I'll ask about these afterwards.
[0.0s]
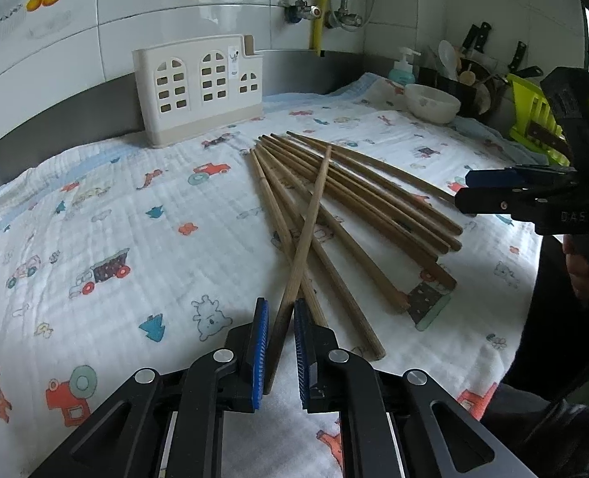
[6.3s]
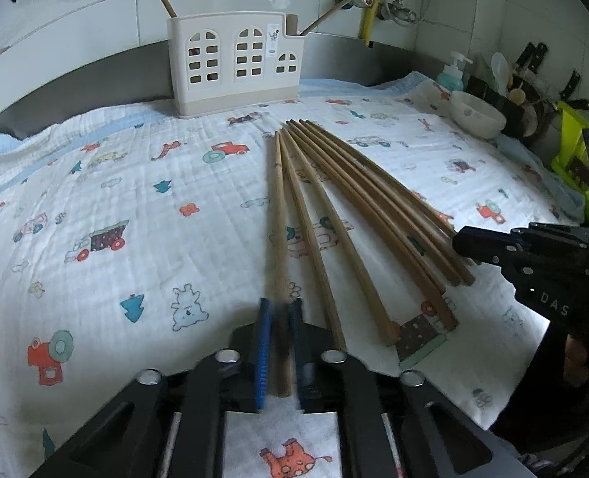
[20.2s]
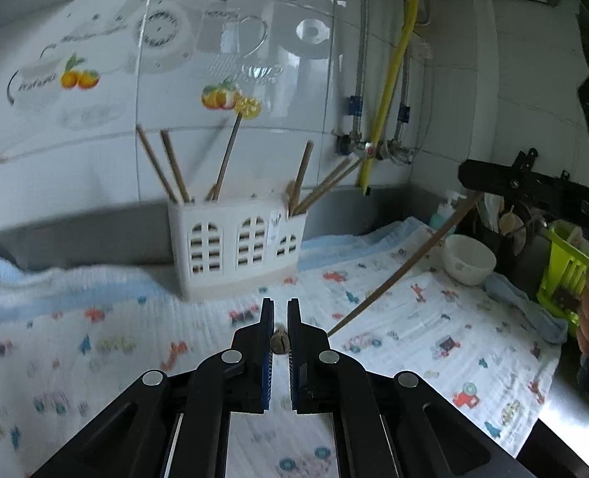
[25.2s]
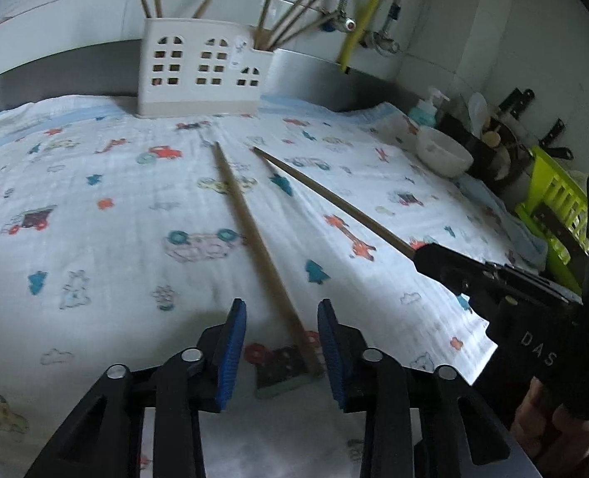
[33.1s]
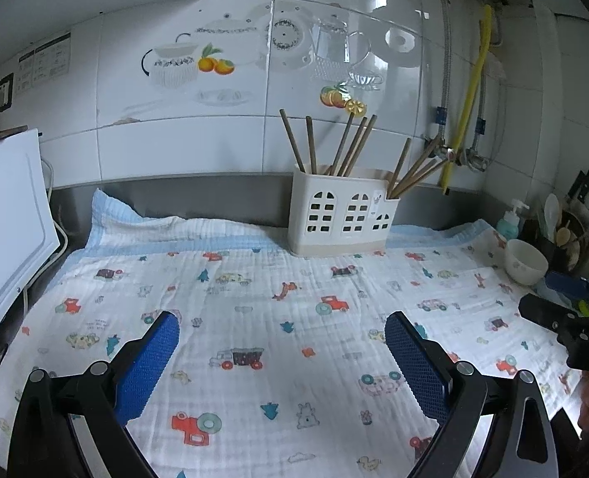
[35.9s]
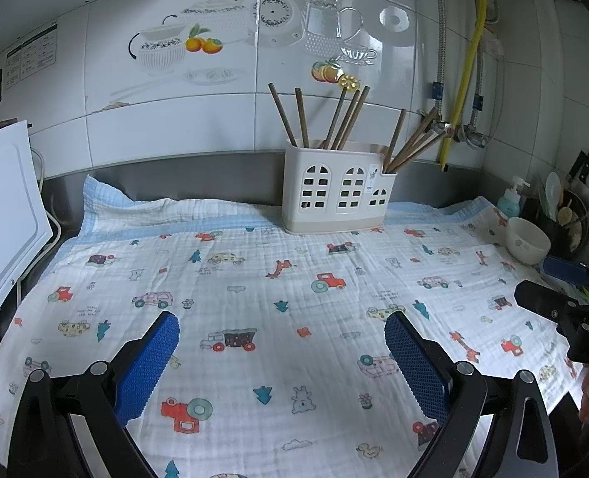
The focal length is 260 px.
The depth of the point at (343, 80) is 41.2 cm.
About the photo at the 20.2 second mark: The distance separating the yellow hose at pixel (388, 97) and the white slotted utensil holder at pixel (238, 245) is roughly 41.7 cm.
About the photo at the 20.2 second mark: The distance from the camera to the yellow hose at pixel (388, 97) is 44.3 cm.
